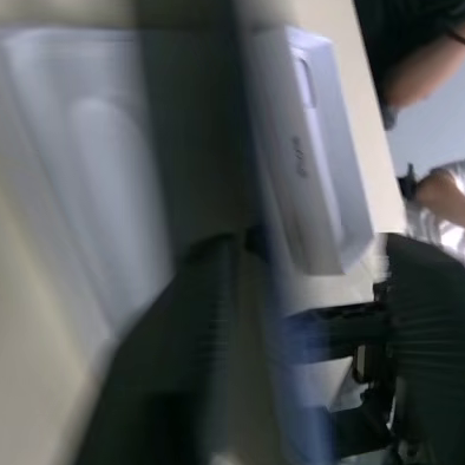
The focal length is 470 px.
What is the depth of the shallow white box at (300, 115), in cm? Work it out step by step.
Actual size ≈ 17.1 cm
Edges: (281, 28), (335, 274)
Size in pixels = sqrt((335 - 281)^2 + (274 - 28)^2) = 252 px
Distance from the camera = focal length * actual size / size in pixels = 470 * 17.1 / 252 = 31.9 cm
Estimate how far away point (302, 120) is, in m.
0.307
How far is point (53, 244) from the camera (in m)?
0.149
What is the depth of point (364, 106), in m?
0.485
